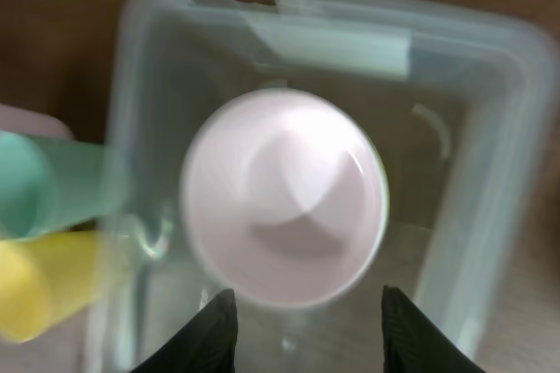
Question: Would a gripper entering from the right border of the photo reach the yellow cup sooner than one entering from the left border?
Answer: no

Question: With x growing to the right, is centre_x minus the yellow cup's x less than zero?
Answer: no

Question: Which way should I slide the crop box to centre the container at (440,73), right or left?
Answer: right

